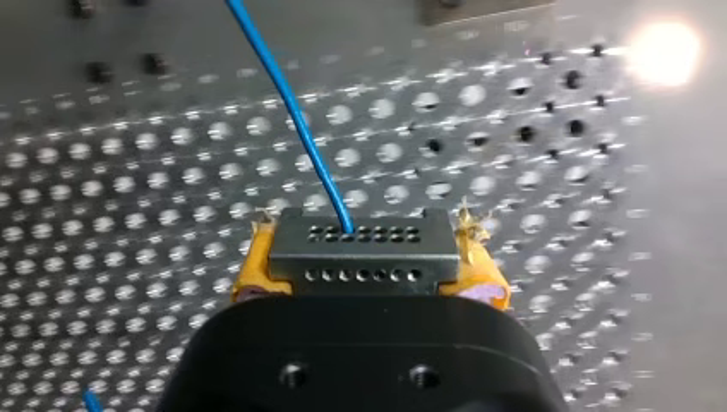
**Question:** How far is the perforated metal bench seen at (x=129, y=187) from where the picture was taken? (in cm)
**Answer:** 26.9 centimetres

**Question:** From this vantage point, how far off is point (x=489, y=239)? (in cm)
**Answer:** 24.1 centimetres

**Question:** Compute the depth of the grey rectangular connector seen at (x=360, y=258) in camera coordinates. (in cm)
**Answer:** 11.7 centimetres

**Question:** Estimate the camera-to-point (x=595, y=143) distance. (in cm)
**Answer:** 22.0 centimetres

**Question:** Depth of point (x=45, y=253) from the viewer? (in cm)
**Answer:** 29.2 centimetres

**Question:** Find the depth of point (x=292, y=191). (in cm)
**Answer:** 25.2 centimetres

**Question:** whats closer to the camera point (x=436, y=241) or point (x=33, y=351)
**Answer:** point (x=436, y=241)

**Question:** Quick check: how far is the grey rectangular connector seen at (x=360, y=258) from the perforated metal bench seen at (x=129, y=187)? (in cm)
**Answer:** 19.6 centimetres

